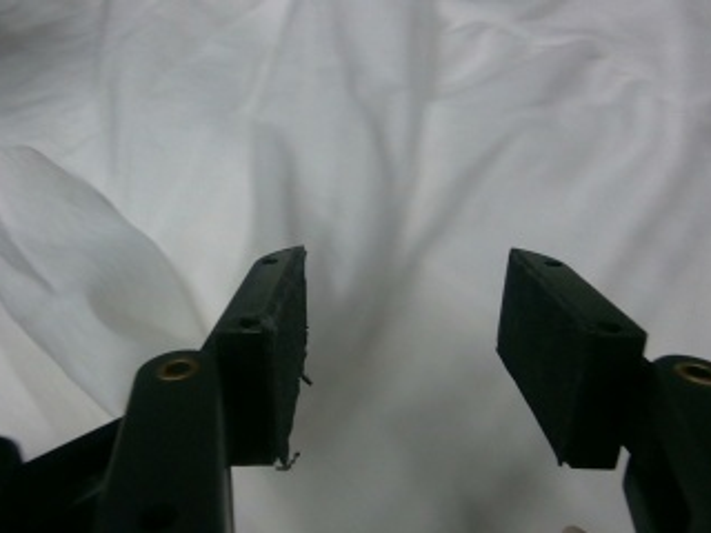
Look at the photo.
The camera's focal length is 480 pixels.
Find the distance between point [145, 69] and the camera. 28.1 cm
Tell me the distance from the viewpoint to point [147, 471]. 5.2 cm
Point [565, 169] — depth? 23.3 cm
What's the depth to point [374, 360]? 18.2 cm
